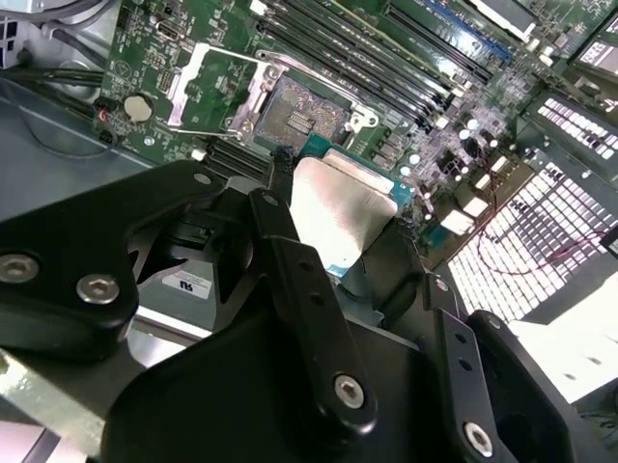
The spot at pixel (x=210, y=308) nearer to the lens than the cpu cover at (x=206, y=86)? Yes
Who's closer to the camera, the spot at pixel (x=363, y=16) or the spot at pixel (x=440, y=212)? The spot at pixel (x=363, y=16)
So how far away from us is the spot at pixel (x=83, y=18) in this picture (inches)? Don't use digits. Eleven inches
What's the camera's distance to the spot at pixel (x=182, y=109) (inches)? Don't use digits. Ten inches
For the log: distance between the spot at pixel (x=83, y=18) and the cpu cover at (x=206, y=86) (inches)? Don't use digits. Four inches
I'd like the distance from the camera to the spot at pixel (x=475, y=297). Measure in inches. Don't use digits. Eleven inches
